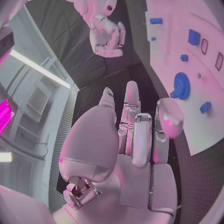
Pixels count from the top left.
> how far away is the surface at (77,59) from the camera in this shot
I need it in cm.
96.4cm
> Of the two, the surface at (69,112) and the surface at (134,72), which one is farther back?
the surface at (69,112)
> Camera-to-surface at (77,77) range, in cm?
118.1cm
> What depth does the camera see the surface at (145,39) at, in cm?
29.1cm
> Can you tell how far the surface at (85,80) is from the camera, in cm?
123.2cm
